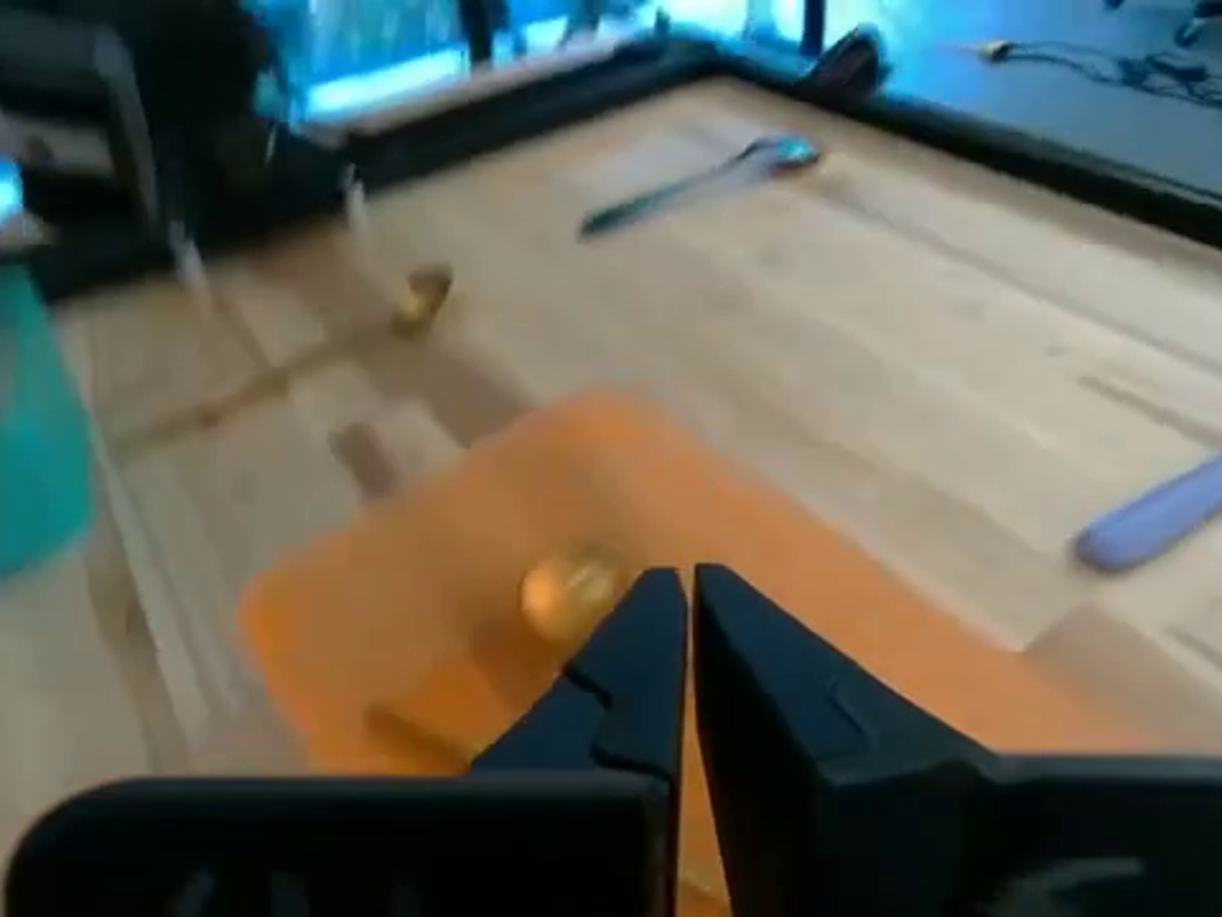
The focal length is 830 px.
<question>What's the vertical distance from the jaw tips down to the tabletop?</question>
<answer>Roughly 138 millimetres.</answer>
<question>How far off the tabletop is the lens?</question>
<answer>Roughly 227 millimetres.</answer>
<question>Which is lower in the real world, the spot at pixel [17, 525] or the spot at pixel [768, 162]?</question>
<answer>The spot at pixel [768, 162].</answer>
